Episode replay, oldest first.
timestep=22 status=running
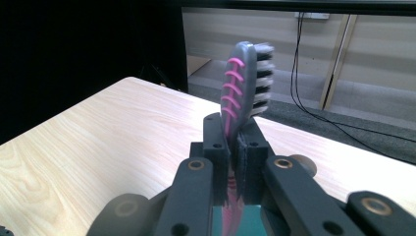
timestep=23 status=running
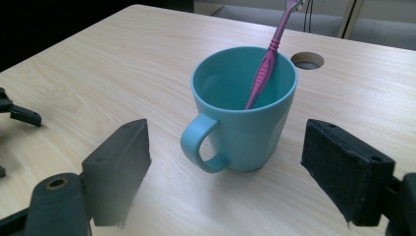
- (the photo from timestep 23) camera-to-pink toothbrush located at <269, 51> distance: 185 mm
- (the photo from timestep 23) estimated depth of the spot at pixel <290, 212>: 193 mm
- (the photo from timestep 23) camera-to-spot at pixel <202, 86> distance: 203 mm
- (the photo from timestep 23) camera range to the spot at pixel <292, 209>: 195 mm
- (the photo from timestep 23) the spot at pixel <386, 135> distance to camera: 232 mm
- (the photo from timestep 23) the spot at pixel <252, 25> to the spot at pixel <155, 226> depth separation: 242 mm
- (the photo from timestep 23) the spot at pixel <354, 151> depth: 70 mm
